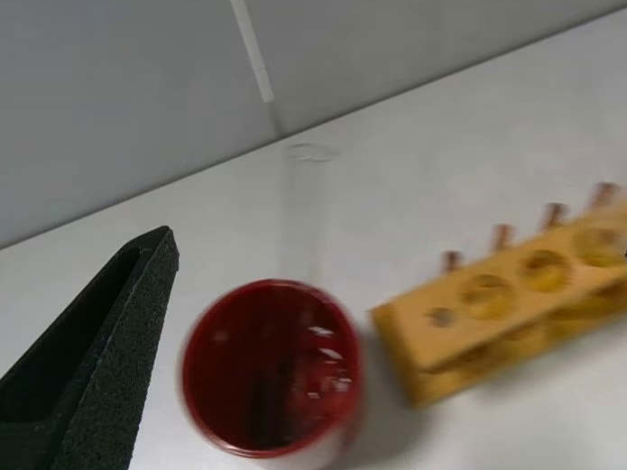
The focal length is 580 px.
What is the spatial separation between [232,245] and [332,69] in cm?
13.6

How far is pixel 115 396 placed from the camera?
9.0 centimetres

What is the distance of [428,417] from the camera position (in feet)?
1.041

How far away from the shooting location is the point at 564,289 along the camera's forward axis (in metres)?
0.253

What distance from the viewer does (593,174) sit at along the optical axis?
0.376 metres

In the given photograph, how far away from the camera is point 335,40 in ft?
1.241

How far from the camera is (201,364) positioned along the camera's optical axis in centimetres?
27.2

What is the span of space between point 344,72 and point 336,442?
0.249 meters

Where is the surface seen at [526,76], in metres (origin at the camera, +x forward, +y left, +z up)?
(0.424, -0.157, 0.117)

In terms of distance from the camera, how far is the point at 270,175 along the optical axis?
1.363 ft

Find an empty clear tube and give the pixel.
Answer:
(305, 214)

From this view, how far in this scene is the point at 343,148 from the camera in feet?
1.369

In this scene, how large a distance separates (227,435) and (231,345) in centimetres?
4.4

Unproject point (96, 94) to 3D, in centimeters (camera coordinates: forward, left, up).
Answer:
(34.9, 12.5, 8.1)

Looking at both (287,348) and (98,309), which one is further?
(287,348)

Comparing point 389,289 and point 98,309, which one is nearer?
point 98,309

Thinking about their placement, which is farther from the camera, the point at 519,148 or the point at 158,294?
the point at 519,148

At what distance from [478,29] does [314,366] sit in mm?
265
